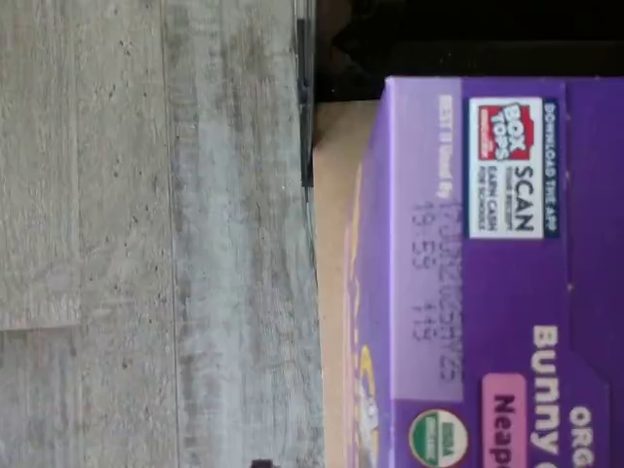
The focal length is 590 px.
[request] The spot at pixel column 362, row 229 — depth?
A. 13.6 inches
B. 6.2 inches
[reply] B
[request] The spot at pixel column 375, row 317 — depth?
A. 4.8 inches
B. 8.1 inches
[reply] A
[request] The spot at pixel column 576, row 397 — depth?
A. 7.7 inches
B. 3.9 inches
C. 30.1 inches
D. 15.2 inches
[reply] B
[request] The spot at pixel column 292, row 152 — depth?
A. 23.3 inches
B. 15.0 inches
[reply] B
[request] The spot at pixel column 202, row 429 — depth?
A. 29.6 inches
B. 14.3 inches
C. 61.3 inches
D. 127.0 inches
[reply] B
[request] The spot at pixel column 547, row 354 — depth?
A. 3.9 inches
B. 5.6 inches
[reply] A
